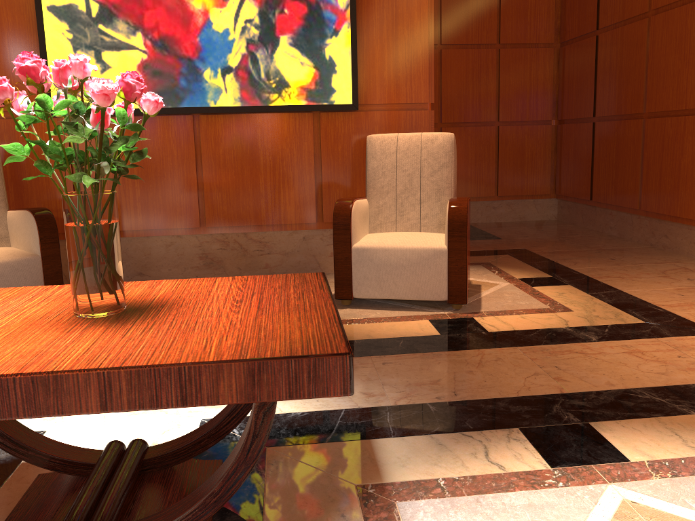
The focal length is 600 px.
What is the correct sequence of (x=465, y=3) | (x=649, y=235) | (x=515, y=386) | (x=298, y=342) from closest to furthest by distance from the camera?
(x=298, y=342) → (x=515, y=386) → (x=649, y=235) → (x=465, y=3)

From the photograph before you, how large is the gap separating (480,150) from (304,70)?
304 centimetres

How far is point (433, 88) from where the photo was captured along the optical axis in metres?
4.16

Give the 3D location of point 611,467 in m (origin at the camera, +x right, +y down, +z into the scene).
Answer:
(0.74, 0.65, 1.69)

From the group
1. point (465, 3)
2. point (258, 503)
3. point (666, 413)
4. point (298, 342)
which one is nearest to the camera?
point (298, 342)

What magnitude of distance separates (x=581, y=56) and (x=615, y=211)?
1.61 m

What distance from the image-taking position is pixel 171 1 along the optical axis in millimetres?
3794

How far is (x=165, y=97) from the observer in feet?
12.7

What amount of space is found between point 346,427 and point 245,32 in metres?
2.80

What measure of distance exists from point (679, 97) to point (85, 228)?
4513 millimetres

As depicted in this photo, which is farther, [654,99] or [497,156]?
[497,156]

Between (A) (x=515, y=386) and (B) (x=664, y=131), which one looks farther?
(B) (x=664, y=131)

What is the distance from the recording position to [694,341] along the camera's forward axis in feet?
8.82

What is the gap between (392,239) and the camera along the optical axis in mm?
3350

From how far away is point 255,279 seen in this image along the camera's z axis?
5.74 ft

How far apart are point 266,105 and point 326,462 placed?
2715 mm

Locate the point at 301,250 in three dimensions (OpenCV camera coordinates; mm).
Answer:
(-322, 100, 4229)

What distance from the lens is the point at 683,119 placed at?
4.46 meters

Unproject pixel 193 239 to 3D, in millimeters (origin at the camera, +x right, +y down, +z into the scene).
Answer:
(-1062, 18, 4136)

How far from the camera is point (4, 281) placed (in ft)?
10.4

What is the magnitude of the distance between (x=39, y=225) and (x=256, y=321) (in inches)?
96.9

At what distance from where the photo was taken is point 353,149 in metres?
4.12

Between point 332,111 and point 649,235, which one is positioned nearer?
point 332,111
